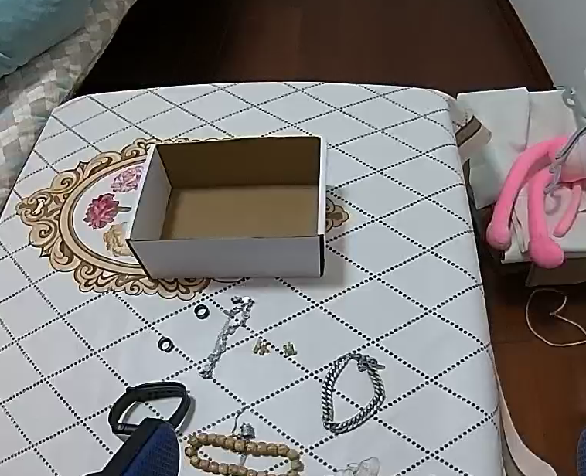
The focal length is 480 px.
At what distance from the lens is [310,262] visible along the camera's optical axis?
17.49 inches

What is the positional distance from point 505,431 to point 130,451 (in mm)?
410

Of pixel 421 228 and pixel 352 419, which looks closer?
pixel 352 419

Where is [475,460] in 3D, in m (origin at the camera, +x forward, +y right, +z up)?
(0.354, 0.152, -0.190)

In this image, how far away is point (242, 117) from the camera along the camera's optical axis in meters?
0.603

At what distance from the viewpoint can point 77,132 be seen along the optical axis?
618mm

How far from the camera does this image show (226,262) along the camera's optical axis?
0.448 m

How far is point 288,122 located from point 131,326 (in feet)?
1.021

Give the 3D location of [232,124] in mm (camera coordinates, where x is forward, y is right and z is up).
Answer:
(596, -80, 144)

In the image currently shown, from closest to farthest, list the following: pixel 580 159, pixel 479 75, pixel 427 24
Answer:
pixel 580 159, pixel 479 75, pixel 427 24

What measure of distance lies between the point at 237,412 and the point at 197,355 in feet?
0.219

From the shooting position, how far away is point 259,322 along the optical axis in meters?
0.445

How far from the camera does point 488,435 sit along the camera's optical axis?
365mm

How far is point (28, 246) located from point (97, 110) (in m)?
0.228

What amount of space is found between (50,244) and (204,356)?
0.247m

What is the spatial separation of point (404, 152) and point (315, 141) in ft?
0.440

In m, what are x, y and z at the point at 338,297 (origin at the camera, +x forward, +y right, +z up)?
(0.454, 0.043, -0.057)

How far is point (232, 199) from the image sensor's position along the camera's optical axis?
52.4 centimetres

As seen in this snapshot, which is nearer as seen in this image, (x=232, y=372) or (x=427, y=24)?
(x=232, y=372)

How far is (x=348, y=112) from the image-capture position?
59.9 cm

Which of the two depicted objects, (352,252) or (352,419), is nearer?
(352,419)

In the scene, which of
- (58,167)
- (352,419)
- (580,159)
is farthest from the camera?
(580,159)

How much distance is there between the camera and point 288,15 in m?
1.567
